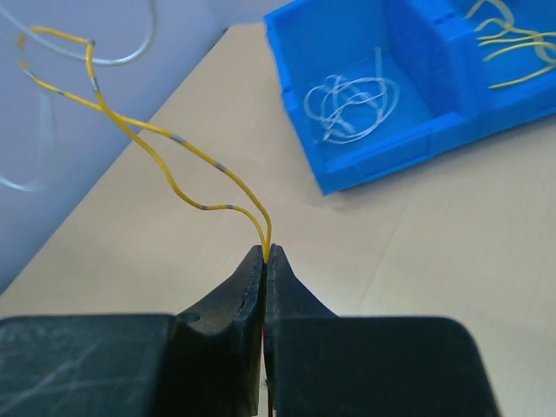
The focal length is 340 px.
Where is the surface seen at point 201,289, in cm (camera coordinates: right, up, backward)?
(-8.5, -8.6, -37.5)

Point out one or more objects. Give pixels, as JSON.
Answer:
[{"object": "yellow cable", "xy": [177, 142]}]

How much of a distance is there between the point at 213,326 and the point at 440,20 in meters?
0.324

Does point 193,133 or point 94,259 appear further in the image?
point 193,133

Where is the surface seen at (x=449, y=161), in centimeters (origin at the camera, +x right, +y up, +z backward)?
(16.9, 4.9, -33.9)

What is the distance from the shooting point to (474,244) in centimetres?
28.6

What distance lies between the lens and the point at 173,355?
3.3 cm

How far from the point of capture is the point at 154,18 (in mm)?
633

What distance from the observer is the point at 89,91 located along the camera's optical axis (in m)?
0.592

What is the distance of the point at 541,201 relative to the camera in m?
0.283

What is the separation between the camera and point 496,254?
275 millimetres

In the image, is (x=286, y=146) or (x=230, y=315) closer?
(x=230, y=315)

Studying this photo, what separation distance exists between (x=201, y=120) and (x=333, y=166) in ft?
1.062

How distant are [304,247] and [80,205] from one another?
0.430m

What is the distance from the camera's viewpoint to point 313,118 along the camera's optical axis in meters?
0.438

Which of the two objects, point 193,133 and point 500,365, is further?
point 193,133

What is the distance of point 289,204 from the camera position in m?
0.392

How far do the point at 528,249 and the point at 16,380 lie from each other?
324 millimetres
